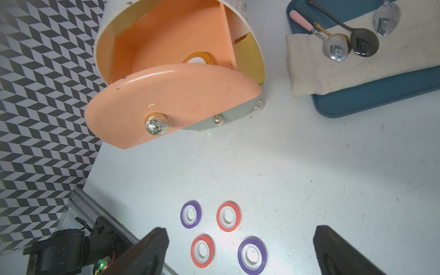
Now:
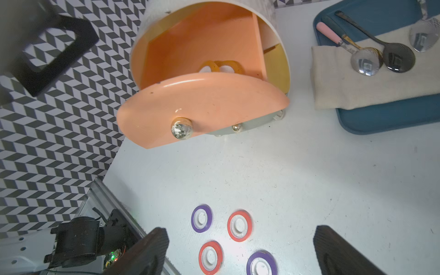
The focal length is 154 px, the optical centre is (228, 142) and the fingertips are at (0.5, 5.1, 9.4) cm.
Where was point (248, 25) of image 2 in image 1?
[217, 15]
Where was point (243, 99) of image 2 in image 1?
[215, 90]
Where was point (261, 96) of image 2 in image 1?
[232, 86]
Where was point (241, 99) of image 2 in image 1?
[213, 90]
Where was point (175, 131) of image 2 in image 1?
[149, 127]
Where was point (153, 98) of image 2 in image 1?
[120, 94]
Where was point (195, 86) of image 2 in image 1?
[163, 79]
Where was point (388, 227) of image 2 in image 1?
[362, 200]
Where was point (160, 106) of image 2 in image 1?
[129, 102]
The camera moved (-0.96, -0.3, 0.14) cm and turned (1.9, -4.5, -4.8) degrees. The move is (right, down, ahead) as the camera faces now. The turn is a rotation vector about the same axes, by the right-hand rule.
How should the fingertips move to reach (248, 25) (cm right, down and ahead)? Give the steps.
Same point in image 1: (217, 15)
Lens distortion: small
With the camera's turn undone = (217, 15) rotated by (-1.9, 4.5, 4.8) degrees = (239, 23)
Shift in x = 239 - 248 = -9 px, too small to triangulate
Depth: about 17.7 cm
Right of the camera: about 2.2 cm
Down from the camera: about -12.6 cm
From the fingertips = (right, down, depth) - fingertips = (2.2, -12.6, 17.7) - (0.5, 5.1, 9.4) = (1.7, -17.7, 8.3) cm
Between the fingers? no
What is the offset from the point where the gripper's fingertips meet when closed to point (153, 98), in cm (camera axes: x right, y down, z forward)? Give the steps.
Same point in image 1: (120, 94)
Lens distortion: small
With the camera's turn undone = (120, 94) rotated by (-1.9, 4.5, 4.8) degrees = (142, 94)
Shift in x = 142 - 153 = -11 px
Pixels from centre = 142 - 228 = -86 px
Depth = (focal length * move right - pixels from centre * move ahead) / shift = (154 * (-0.96) - (-86) * 0.14) / (-11) = (-147.84 - (-12.04)) / (-11) = -135.8 / (-11) = 12.3 cm
Right of the camera: about -6.1 cm
Down from the camera: about -3.3 cm
From the fingertips = (right, down, depth) - fingertips = (-6.1, -3.3, 12.3) - (0.5, 5.1, 9.4) = (-6.6, -8.4, 2.9) cm
Between the fingers? no
